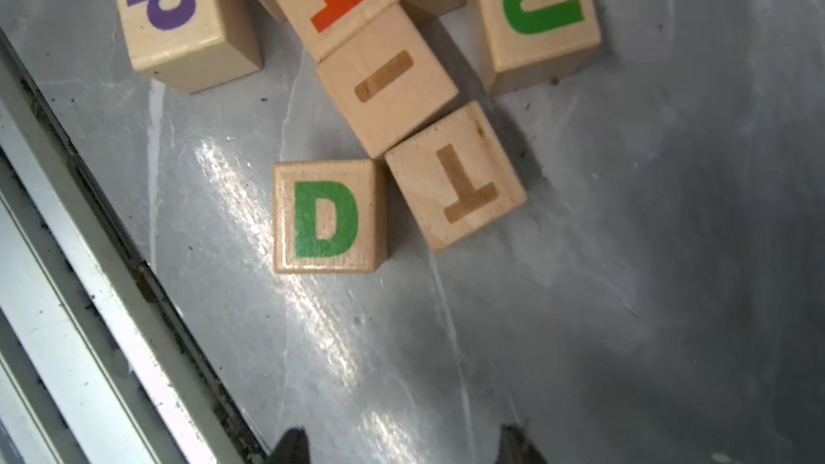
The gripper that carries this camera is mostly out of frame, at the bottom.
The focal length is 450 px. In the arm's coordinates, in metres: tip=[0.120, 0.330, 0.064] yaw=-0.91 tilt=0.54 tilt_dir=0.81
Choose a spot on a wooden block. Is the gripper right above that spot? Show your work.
Wooden block: at (331, 197)
Where the gripper would land: (407, 371)
Error right in the picture ≈ -0.019 m
Error up in the picture ≈ 0.052 m
Picture right, in the arm's axes = (cos(yaw), sin(yaw)) = (cos(-0.91), sin(-0.91)) = (0.614, -0.790)
Picture up, in the arm's axes = (-sin(yaw), cos(yaw)) = (0.790, 0.614)
Move = error right × picture right + error up × picture up = -0.019 × (0.614, -0.790) + 0.052 × (0.790, 0.614) = (0.029, 0.047) m
Target = tip + move = (0.120, 0.330) + (0.029, 0.047) = (0.149, 0.377) m
Distance to move = √(0.029² + 0.047²) = 0.055 m
Lined up (within 0.02 m)? 0.055 ≥ 0.02, so no
